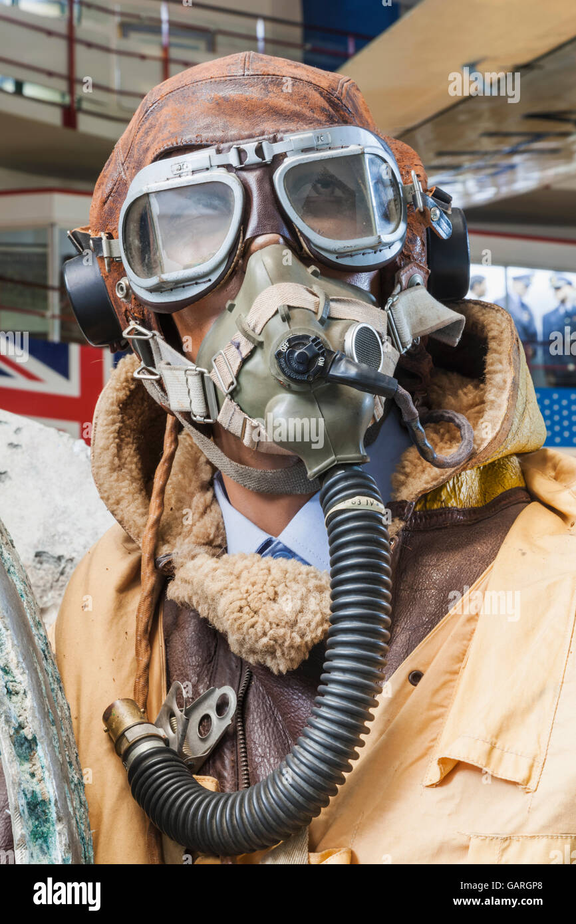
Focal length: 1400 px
Compared to 0.04 m, is the goggle lens at (345, 196) wider?
Answer:
yes
Compute the depth of the hose end fitting in camera coordinates. I need it in m. Leave out the unit.
Answer:
0.891
What does the hose end fitting measure across, in m? Leave out the unit.
Answer:
0.038
Distance of the buckle on strap at (394, 326) from the lens, in m? Leave out the unit.
Answer:
0.927
